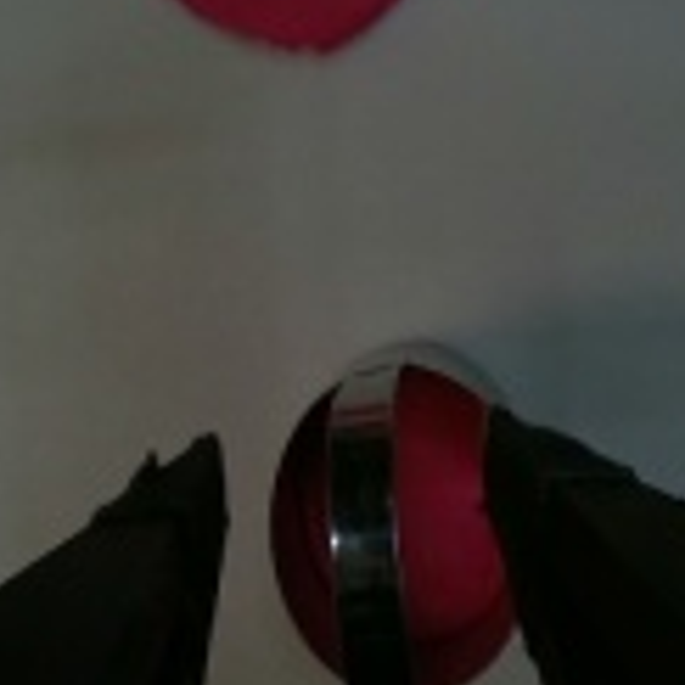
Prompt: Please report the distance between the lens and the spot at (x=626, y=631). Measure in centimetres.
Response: 9.6 centimetres.

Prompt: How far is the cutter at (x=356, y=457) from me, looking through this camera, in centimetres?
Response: 14.5 centimetres.

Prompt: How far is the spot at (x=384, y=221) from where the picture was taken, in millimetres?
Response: 207 millimetres.

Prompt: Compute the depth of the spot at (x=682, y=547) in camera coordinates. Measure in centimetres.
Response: 9.7 centimetres.

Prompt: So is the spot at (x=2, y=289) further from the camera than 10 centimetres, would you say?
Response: Yes.

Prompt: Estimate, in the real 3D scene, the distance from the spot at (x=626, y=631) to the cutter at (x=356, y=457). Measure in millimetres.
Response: 58 millimetres.

